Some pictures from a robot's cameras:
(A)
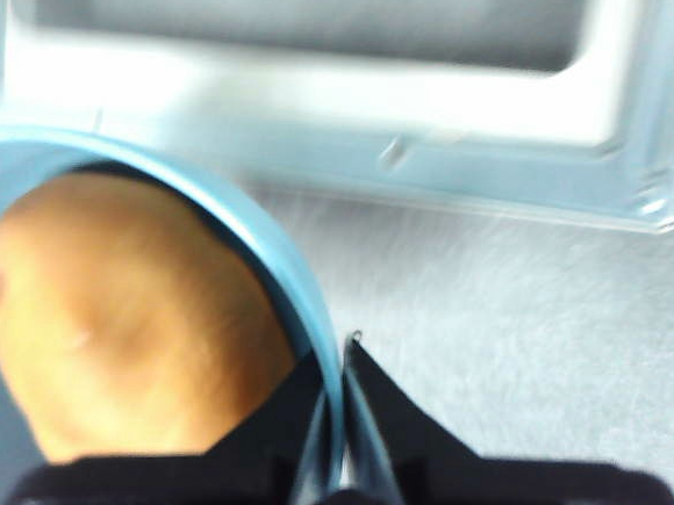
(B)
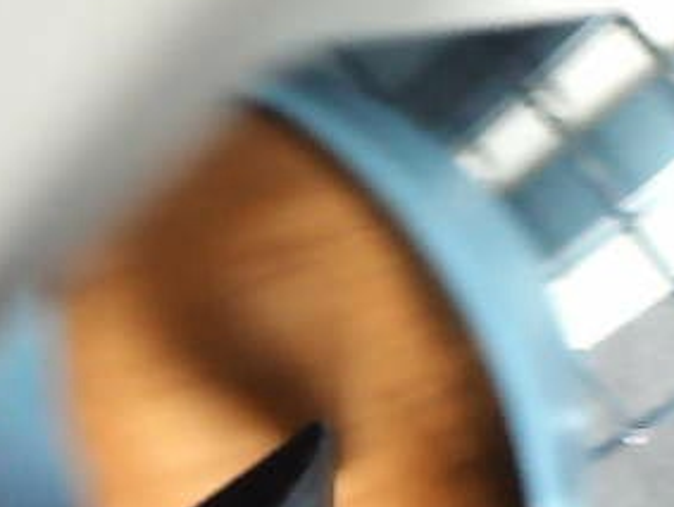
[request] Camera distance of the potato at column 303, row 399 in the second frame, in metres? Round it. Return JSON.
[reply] {"estimate_m": 0.14}
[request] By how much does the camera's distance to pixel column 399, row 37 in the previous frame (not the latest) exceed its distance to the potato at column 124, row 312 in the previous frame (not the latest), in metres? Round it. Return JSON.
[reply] {"estimate_m": 0.10}
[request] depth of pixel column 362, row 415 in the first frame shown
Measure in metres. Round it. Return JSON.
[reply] {"estimate_m": 0.09}
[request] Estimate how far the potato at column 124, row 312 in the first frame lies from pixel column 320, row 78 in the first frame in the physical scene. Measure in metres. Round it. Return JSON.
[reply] {"estimate_m": 0.15}
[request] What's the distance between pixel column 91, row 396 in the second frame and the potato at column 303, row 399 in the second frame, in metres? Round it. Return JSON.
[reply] {"estimate_m": 0.03}
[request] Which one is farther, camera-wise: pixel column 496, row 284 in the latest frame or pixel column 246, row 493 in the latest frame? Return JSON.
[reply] {"estimate": "pixel column 496, row 284 in the latest frame"}
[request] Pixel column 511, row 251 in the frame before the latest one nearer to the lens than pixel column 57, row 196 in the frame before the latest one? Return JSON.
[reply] {"estimate": false}
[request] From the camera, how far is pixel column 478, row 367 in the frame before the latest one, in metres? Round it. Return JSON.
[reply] {"estimate_m": 0.23}
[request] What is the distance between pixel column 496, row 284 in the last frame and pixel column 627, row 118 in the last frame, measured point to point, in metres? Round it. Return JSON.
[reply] {"estimate_m": 0.09}
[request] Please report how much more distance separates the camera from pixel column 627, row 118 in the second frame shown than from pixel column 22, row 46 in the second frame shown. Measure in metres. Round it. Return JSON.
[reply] {"estimate_m": 0.16}
